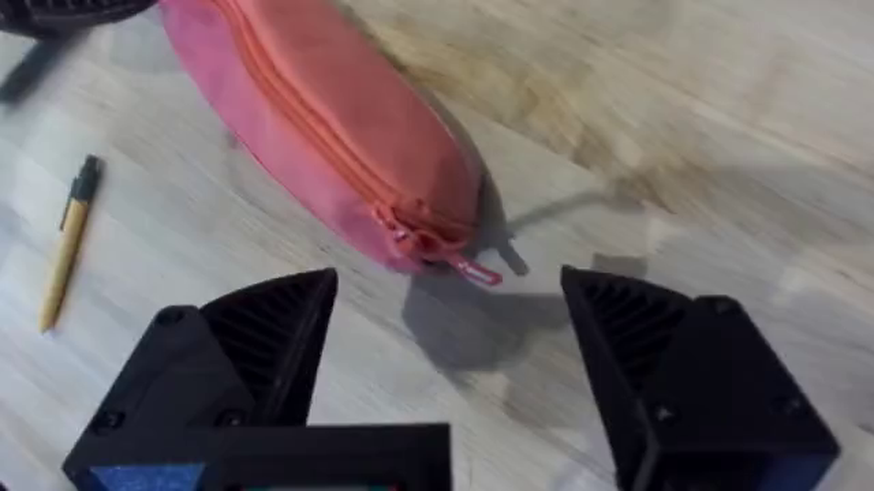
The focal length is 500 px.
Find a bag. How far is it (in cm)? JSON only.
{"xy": [332, 122], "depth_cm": 20.4}
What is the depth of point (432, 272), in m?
0.285
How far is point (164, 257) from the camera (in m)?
0.346
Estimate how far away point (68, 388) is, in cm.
38.5
